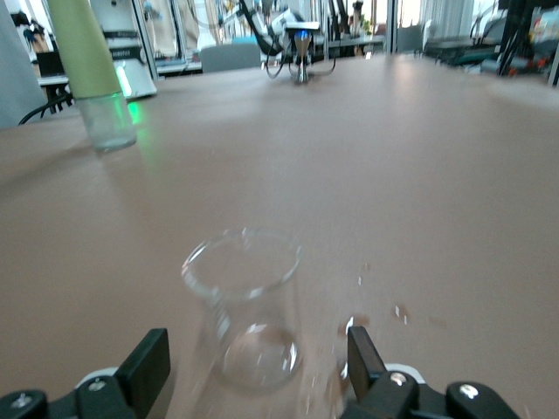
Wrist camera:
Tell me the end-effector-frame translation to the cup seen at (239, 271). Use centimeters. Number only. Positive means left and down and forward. +2, -1, +7
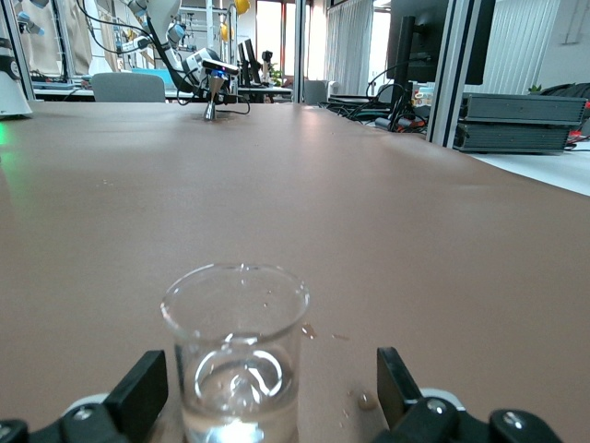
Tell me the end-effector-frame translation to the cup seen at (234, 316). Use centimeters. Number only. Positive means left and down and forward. +2, +0, +4
